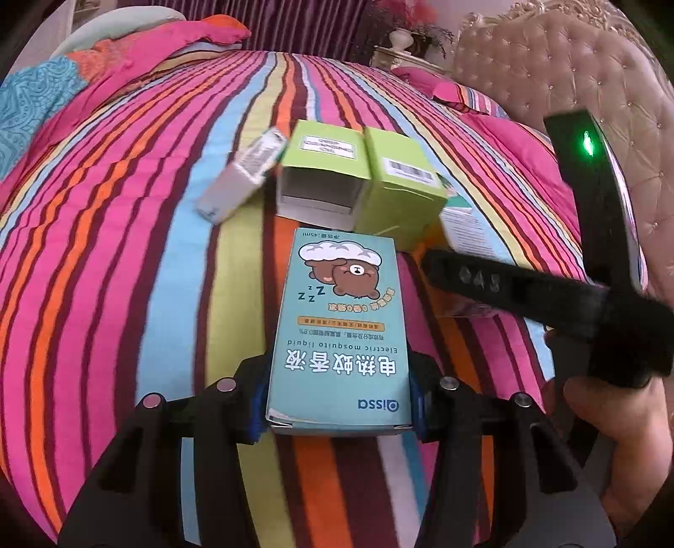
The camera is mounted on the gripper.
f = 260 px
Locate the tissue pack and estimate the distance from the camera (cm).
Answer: not in the image
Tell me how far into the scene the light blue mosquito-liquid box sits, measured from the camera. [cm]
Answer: 9.2cm
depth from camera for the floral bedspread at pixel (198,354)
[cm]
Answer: no floral bedspread in view
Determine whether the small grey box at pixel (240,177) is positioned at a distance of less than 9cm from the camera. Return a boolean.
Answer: false
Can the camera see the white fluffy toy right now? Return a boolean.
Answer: false
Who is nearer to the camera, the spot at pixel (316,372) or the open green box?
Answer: the spot at pixel (316,372)
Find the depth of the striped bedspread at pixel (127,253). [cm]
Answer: 12.9cm
